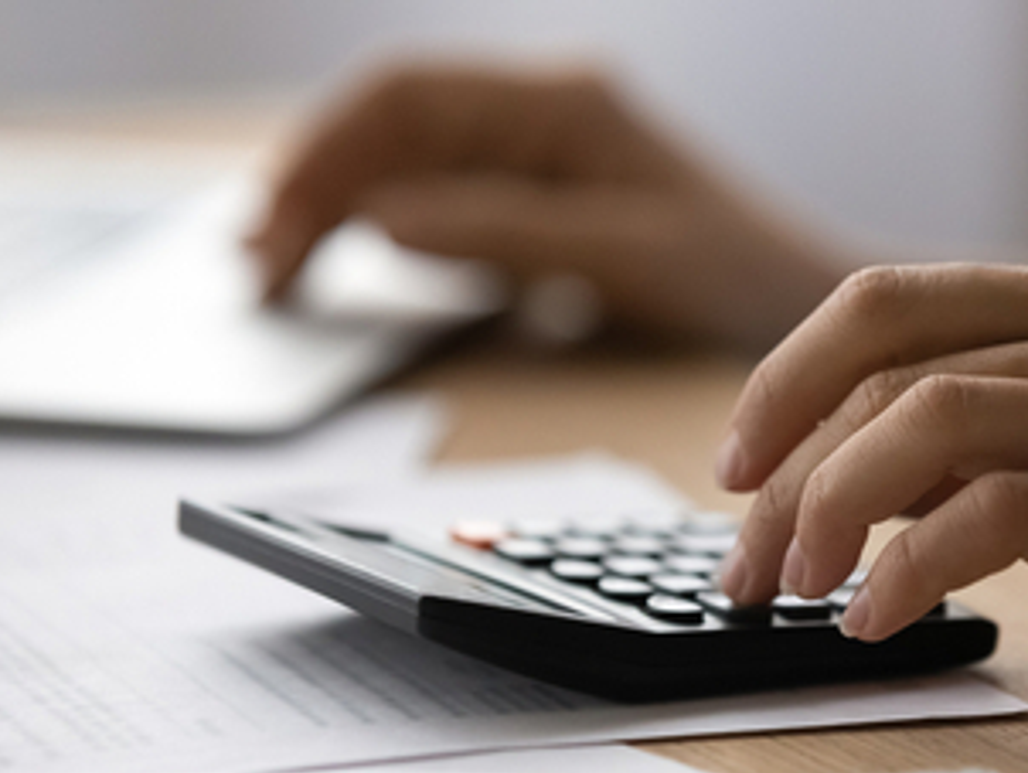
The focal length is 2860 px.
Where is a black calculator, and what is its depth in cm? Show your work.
Pixel: (590, 604)
Endpoints: (182, 529), (978, 658)
Span in pixels = √((978 − 182)² + (658 − 529)²) = 806 px
Physical span ≈ 14.5 cm
Distance from the camera = focal length × physical span / span in pixels = 2860 × 14.5 / 806 = 51.5 cm
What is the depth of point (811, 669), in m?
0.510
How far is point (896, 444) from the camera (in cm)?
50.1
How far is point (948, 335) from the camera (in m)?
0.529
